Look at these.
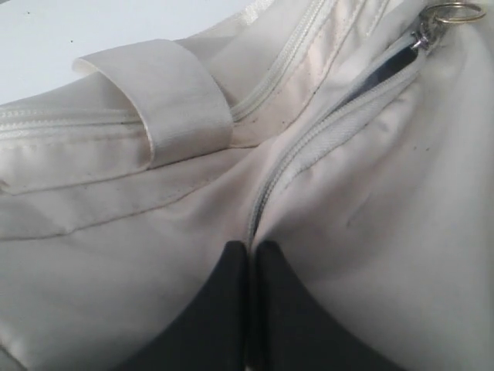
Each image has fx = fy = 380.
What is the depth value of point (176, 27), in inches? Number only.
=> 13
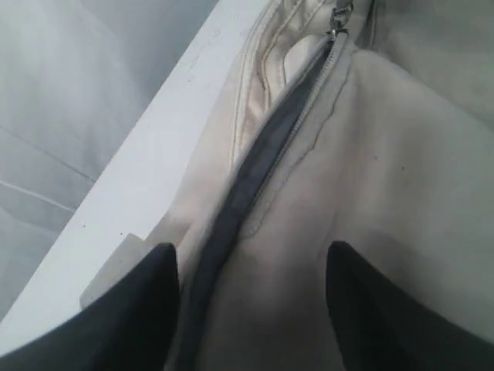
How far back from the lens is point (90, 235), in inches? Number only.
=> 16
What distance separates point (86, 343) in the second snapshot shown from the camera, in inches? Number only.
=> 3
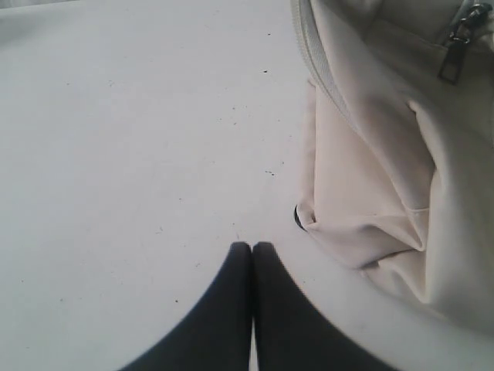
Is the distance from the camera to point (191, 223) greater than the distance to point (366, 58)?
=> yes
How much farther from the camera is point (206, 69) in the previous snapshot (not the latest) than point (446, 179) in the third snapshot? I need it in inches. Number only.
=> 12
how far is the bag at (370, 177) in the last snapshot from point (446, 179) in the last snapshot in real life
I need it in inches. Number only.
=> 2
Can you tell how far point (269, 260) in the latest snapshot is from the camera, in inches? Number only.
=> 4
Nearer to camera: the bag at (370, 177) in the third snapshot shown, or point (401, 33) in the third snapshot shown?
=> point (401, 33) in the third snapshot shown
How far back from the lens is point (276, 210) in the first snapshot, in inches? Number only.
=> 5
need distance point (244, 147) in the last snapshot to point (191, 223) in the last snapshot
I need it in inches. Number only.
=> 3
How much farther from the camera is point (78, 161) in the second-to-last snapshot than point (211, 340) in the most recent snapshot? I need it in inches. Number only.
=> 17
